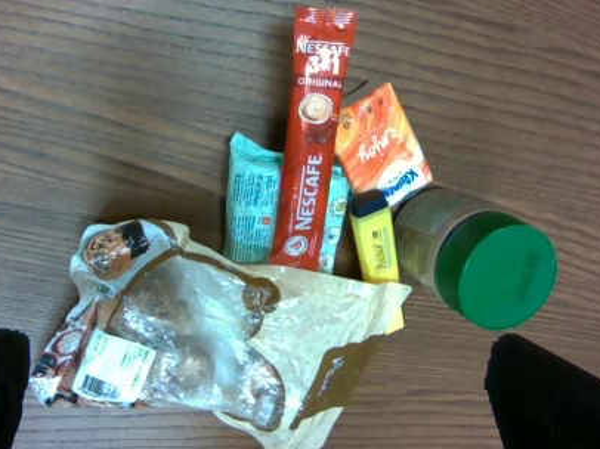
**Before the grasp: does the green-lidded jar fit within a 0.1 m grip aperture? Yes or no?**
Yes.

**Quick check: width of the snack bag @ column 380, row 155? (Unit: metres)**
0.050 m.

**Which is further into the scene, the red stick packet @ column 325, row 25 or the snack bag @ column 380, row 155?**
The snack bag.

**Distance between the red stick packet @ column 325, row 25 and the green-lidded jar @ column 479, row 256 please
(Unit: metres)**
0.150 m.

